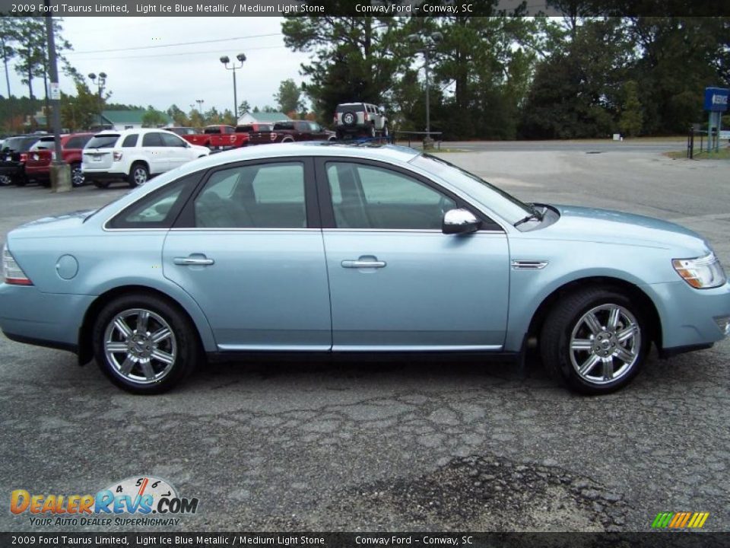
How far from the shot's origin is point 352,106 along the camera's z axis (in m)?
35.3

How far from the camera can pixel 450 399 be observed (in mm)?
4348

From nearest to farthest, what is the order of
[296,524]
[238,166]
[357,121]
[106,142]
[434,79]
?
[296,524]
[238,166]
[106,142]
[357,121]
[434,79]

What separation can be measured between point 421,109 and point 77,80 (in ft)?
118

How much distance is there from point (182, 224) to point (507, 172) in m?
18.9

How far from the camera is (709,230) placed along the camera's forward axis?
10297 millimetres

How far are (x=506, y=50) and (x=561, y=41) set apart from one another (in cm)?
492

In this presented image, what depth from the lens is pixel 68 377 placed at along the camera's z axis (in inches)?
194

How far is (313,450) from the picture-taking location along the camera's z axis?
3.71 metres

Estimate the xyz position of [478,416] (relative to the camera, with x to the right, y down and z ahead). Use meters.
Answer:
(0.68, 0.85, 4.09)

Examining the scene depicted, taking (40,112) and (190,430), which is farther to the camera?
(40,112)

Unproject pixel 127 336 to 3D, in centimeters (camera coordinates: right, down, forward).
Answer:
(-154, 40, 442)

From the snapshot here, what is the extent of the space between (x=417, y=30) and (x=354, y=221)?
55920 mm

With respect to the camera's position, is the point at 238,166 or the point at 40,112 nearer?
the point at 238,166

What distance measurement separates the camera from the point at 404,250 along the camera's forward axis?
423cm

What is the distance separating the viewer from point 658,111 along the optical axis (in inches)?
2298

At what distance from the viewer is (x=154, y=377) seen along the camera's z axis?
4.47 m

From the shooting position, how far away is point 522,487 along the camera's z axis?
10.8 feet

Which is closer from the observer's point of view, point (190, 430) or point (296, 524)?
point (296, 524)

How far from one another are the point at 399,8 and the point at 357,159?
2179 inches

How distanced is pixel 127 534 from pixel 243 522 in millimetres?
530

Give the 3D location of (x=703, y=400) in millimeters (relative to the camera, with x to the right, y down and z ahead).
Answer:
(2101, 785, 4227)

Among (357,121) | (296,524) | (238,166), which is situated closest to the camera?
(296,524)
